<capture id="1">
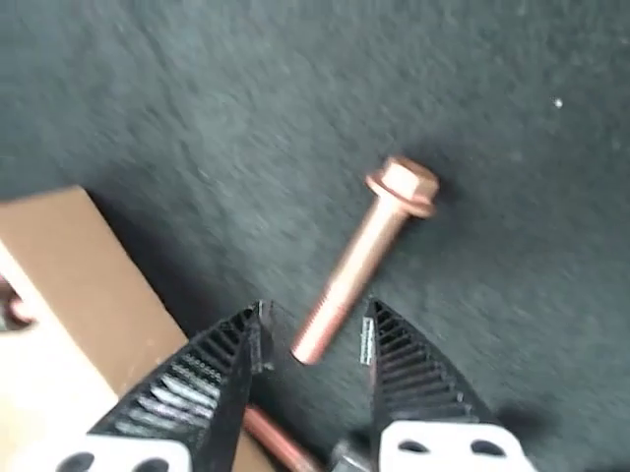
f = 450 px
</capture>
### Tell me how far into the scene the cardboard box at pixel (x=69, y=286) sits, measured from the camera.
Roughly 14.2 cm.

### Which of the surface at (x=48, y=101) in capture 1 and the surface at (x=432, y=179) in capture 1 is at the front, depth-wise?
the surface at (x=432, y=179) in capture 1

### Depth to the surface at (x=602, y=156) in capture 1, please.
Roughly 11.7 cm from the viewpoint.

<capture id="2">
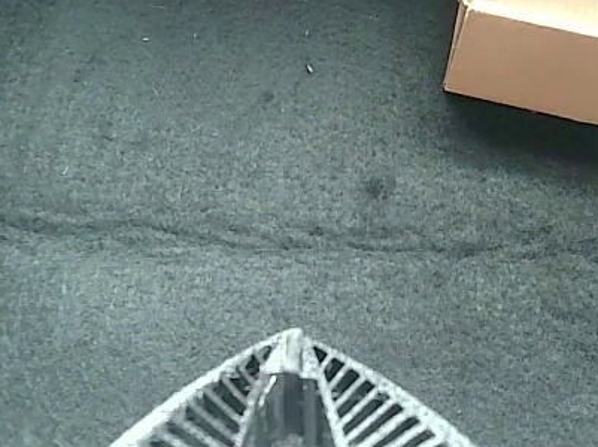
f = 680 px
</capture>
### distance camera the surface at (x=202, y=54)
It's roughly 23.9 cm from the lens.

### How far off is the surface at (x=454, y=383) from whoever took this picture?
About 18.5 cm from the camera.

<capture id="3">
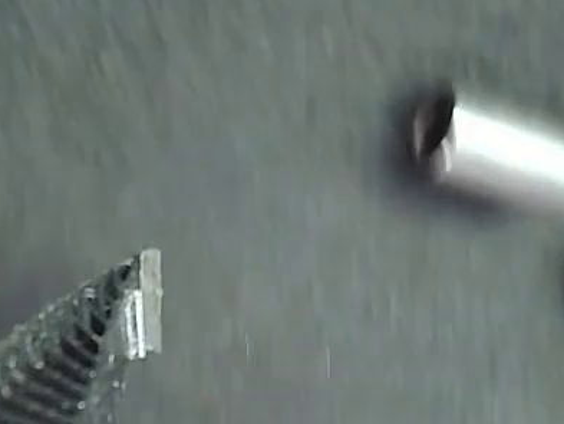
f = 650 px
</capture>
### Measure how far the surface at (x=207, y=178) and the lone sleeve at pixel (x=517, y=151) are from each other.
That's roughly 6.1 cm.

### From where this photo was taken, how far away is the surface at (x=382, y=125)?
Estimated at 13.9 cm.

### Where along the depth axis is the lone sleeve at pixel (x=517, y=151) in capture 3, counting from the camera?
Its depth is about 12.8 cm.

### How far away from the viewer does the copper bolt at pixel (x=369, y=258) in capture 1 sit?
That's 13.6 cm.

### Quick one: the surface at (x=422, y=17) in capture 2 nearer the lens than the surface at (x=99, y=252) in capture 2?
Nope

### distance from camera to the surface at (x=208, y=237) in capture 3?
It's roughly 14.7 cm from the lens.

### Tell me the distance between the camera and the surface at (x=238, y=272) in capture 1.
Depth: 15.6 cm.

